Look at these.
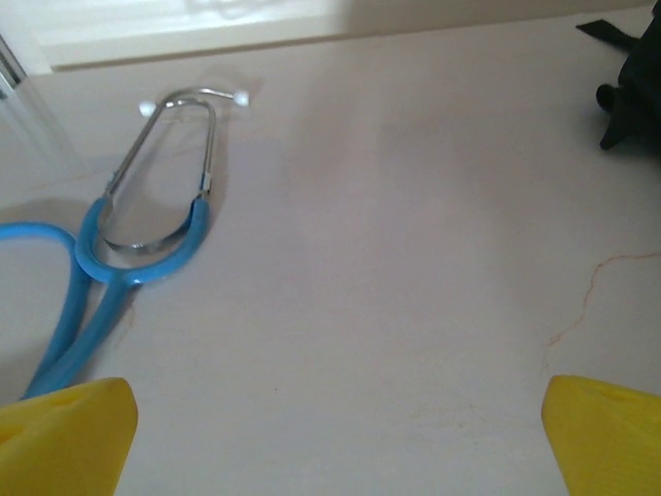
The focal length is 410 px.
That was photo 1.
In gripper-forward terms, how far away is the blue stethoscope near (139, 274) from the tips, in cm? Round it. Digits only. 10
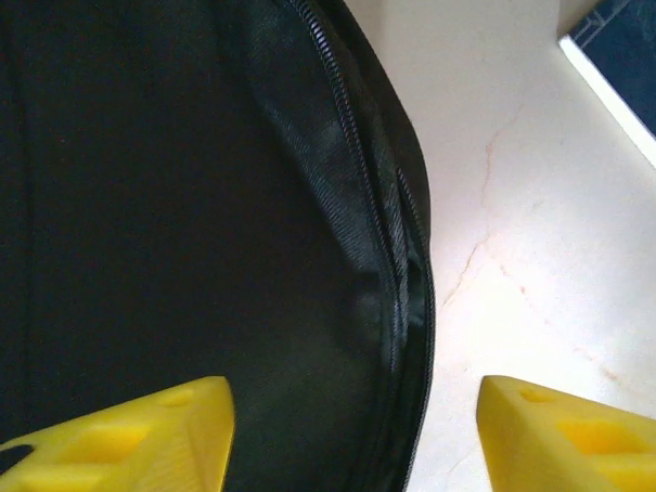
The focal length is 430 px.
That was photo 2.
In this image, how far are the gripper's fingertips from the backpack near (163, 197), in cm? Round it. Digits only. 14
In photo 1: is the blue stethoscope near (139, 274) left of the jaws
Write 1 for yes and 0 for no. 1
